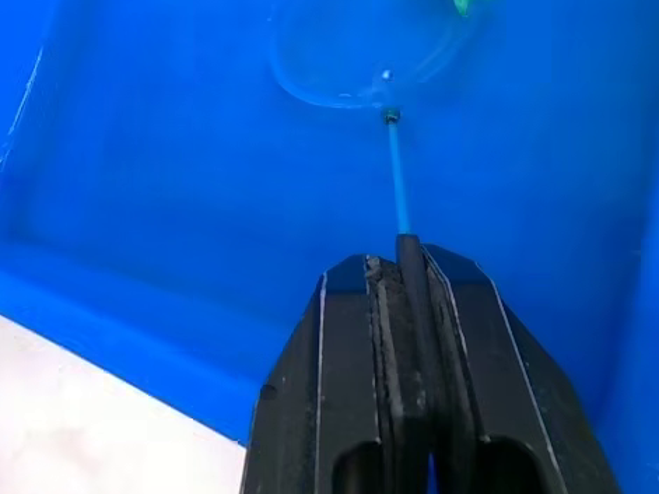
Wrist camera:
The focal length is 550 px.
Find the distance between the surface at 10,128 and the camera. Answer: Its depth is about 24.7 cm.
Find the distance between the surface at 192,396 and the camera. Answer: Its depth is about 11.5 cm.
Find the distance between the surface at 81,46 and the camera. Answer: Its depth is about 24.9 cm.
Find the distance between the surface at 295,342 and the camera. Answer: Its depth is about 6.9 cm.
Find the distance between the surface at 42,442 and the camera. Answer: Its depth is about 25.6 cm.
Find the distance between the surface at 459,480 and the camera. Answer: Its depth is about 5.9 cm.
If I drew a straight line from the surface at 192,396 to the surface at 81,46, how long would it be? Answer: roughly 19.8 cm
